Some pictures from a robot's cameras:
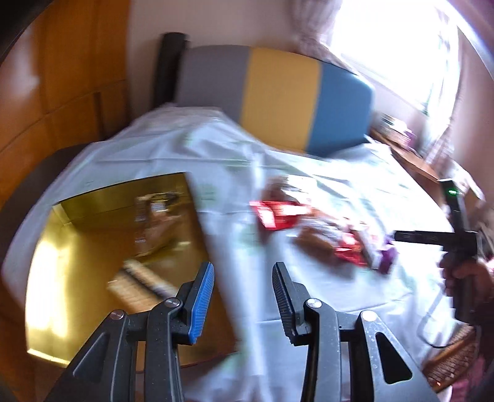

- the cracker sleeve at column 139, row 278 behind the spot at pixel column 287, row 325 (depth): 11.9cm
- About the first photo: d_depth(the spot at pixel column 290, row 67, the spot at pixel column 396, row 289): 48.9cm
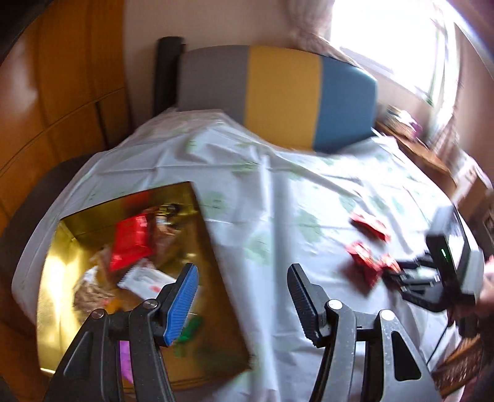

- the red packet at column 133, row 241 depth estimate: 22.0cm
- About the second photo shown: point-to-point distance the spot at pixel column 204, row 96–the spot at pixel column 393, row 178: 91.6cm
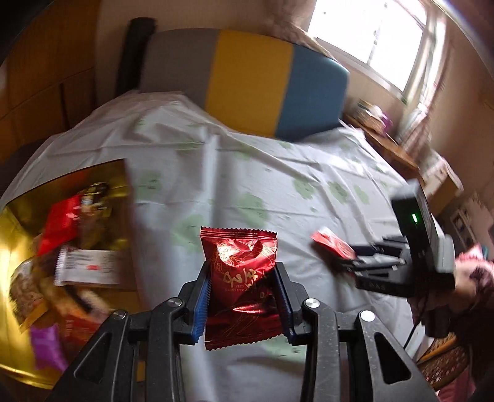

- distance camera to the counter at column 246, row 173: 33.6cm
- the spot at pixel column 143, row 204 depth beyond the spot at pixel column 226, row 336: 15.0cm
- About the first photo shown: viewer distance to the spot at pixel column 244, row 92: 81.6cm
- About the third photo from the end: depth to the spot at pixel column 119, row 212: 28.6cm
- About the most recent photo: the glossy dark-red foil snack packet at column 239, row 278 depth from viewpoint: 10.0cm
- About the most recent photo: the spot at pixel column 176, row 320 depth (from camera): 6.8cm
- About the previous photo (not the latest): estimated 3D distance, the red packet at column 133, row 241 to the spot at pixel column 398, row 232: 48.4cm
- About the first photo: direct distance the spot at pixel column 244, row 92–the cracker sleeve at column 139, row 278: 95.1cm
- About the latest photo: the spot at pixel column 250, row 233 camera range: 12.3cm
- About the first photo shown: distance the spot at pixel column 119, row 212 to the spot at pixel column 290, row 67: 98.3cm
